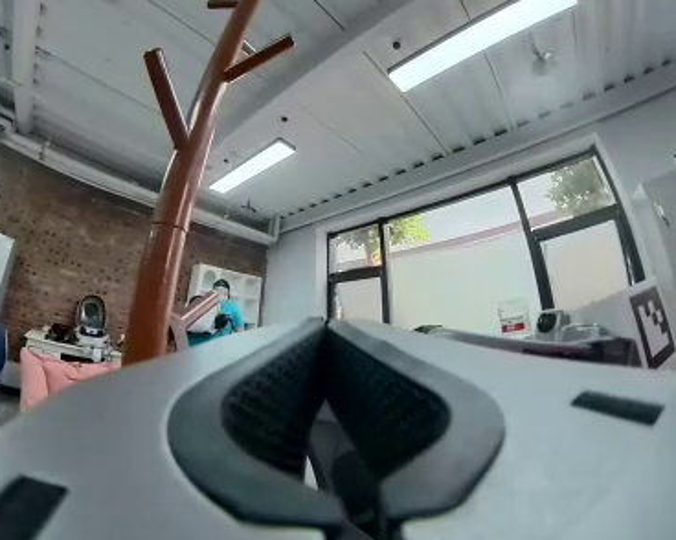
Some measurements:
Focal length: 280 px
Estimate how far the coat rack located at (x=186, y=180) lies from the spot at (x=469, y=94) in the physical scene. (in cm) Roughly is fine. 247 centimetres
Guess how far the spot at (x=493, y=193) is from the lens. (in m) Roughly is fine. 2.78 metres
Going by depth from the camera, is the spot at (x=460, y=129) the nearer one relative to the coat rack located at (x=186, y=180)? No
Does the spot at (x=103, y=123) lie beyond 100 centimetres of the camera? Yes
